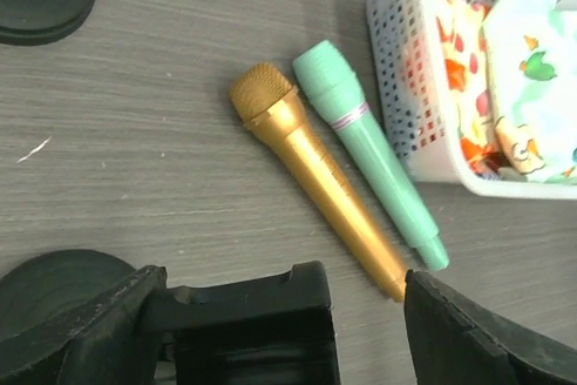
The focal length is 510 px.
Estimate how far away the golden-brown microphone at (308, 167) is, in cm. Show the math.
Actual size ≈ 22.4 cm
Opposite edges: (247, 71), (390, 297)
Apparent size = √((390 - 247)² + (297 - 71)²) = 267 px
Depth = focal length × actual size / apparent size = 510 × 22.4 / 267 = 42.8 cm
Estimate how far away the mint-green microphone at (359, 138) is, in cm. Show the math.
Actual size ≈ 22.9 cm
Opposite edges: (311, 50), (433, 270)
Apparent size = √((433 - 311)² + (270 - 50)²) = 252 px
Depth = focal length × actual size / apparent size = 510 × 22.9 / 252 = 46.3 cm
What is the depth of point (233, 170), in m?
0.390
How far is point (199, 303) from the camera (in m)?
0.128
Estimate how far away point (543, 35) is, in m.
0.580
